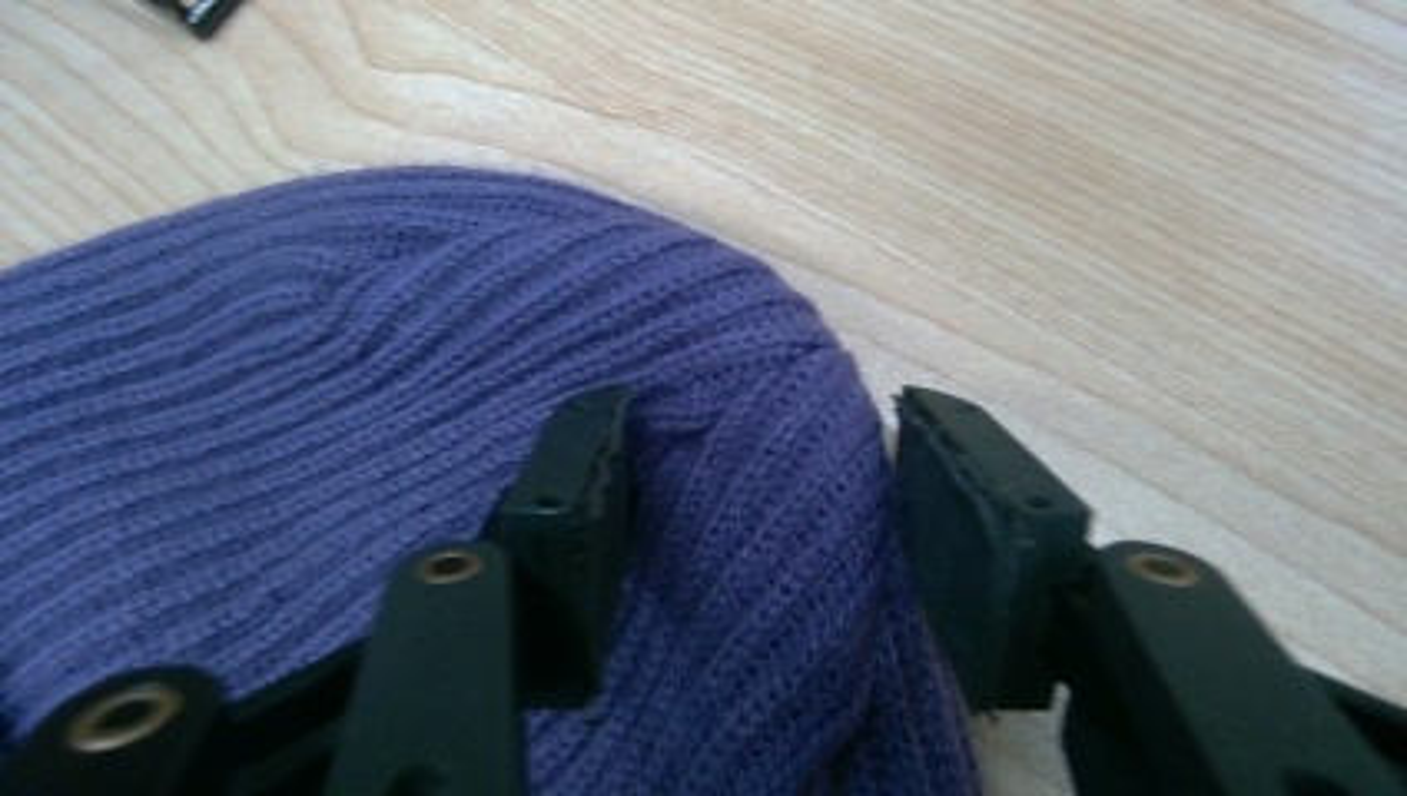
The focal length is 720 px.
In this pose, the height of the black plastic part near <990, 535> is 33 mm.
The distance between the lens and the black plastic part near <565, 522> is 82 mm.
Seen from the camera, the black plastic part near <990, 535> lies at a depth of 83 mm.
